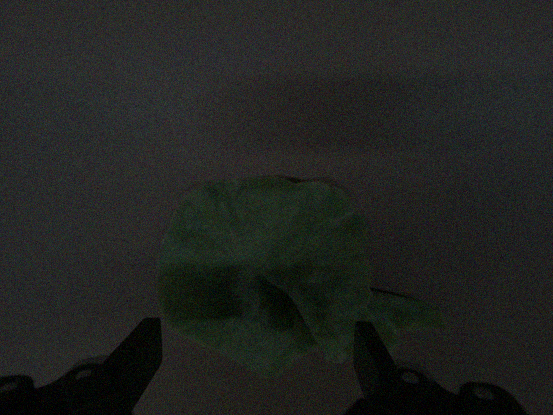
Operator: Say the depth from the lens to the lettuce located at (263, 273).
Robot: 172 mm
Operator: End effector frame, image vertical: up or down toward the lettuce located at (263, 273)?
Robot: Up
